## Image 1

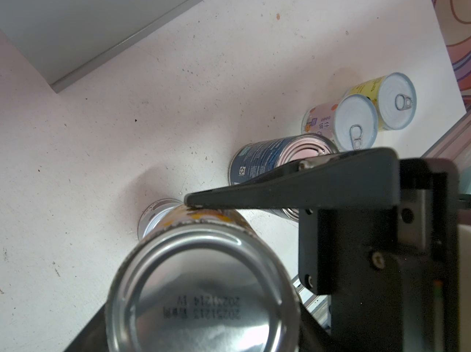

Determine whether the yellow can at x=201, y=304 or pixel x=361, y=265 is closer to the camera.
The yellow can at x=201, y=304.
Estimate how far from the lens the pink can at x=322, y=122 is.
13.9 in.
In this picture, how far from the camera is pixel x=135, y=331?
2.9 in.
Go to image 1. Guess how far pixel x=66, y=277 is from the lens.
10.1 in.
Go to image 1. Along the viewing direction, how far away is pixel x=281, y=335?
3.2 in.
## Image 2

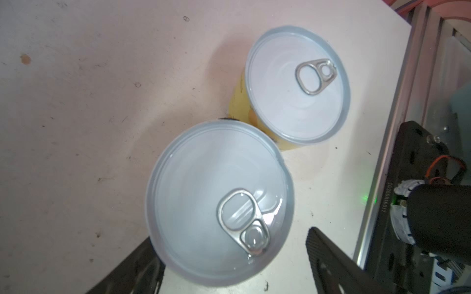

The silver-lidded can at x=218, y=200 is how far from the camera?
3.2 in.
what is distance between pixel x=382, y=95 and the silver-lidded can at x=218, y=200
9.7 in.
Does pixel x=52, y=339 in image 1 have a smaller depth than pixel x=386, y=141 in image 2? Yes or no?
No.
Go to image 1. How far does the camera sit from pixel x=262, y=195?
3.9 in.
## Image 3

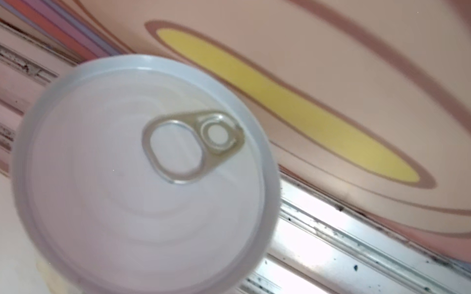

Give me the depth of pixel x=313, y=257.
7.5 in.
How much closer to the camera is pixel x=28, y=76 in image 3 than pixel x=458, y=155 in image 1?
14.8 in.
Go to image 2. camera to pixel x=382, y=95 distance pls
8.2 in.
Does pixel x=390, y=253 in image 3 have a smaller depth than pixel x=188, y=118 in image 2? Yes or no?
No.
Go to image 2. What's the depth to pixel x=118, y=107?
5.2 in.
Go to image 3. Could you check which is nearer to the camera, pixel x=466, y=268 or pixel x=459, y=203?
Pixel x=459, y=203.
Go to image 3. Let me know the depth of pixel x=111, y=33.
4.3 in.
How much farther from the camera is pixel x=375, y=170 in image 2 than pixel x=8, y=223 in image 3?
2.5 in.
